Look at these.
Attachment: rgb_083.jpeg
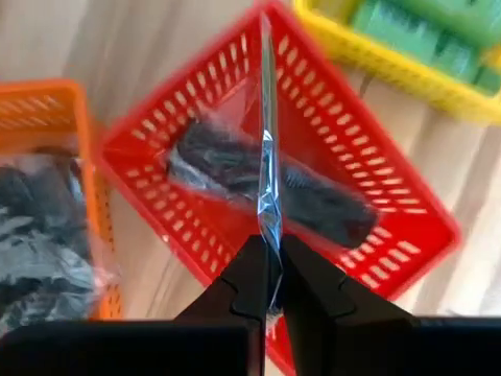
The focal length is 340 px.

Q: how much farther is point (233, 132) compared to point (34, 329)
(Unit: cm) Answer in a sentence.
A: In this image, point (233, 132) is behind point (34, 329) by roughly 15.8 centimeters.
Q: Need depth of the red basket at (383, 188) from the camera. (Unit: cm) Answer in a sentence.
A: The estimated depth of the red basket at (383, 188) from the camera is 18.7 centimeters.
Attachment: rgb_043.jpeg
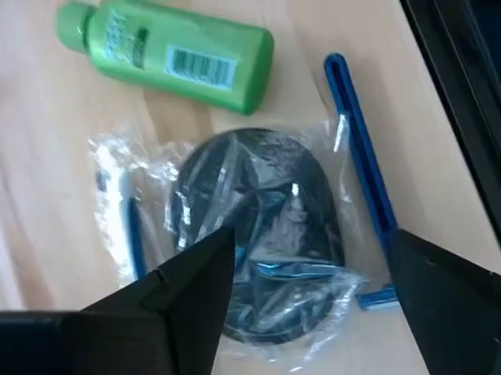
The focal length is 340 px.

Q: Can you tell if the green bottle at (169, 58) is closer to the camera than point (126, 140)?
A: yes
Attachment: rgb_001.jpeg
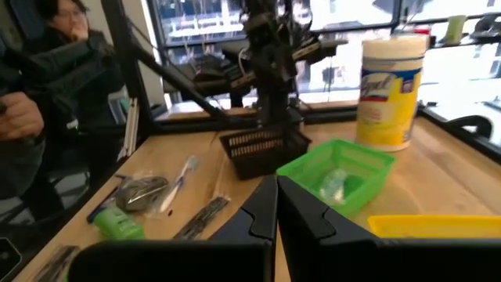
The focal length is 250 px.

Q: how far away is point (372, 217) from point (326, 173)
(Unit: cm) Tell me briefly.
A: The distance of point (326, 173) from point (372, 217) is about 16.4 centimeters.
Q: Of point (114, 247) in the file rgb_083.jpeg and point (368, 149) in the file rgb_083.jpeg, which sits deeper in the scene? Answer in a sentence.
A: For point (114, 247) in the file rgb_083.jpeg versus point (368, 149) in the file rgb_083.jpeg, the deeper object is point (114, 247) in the file rgb_083.jpeg.
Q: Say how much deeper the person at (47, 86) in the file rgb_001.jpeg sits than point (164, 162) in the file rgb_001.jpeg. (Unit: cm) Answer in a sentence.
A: The distance from the camera to the person at (47, 86) in the file rgb_001.jpeg minus the distance to point (164, 162) in the file rgb_001.jpeg comes out to 9.8 centimeters.
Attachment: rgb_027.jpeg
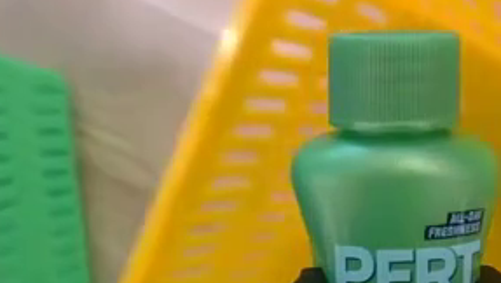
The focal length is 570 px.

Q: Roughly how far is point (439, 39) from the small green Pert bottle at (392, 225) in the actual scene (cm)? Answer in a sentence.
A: The distance of point (439, 39) from the small green Pert bottle at (392, 225) is about 3.0 centimeters.
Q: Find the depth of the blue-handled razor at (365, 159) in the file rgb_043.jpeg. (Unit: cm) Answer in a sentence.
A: The z-distance from the camera to the blue-handled razor at (365, 159) in the file rgb_043.jpeg is 15.8 centimeters.
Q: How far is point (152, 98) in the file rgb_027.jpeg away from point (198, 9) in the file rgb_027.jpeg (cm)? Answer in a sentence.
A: The real-world distance between point (152, 98) in the file rgb_027.jpeg and point (198, 9) in the file rgb_027.jpeg is approximately 3.5 centimeters.
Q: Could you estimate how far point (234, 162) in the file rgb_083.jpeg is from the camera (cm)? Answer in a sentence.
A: Point (234, 162) in the file rgb_083.jpeg appears at a camera distance of 19.2 centimeters.
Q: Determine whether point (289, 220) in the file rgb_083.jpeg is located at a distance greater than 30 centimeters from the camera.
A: no
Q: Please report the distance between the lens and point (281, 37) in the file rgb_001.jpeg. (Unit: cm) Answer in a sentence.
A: The camera sees point (281, 37) in the file rgb_001.jpeg at a depth of 45.8 centimeters.
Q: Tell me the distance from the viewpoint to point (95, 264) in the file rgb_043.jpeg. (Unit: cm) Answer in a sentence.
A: The scene depth at point (95, 264) in the file rgb_043.jpeg is 17.9 centimeters.
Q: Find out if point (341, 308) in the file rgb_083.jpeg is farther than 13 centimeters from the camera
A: no
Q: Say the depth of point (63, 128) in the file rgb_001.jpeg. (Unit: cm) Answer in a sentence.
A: In camera coordinates, point (63, 128) in the file rgb_001.jpeg has a depth of 70.1 centimeters.
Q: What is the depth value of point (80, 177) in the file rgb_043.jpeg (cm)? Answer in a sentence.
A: Along the camera's viewing axis, point (80, 177) in the file rgb_043.jpeg is 18.4 centimeters out.
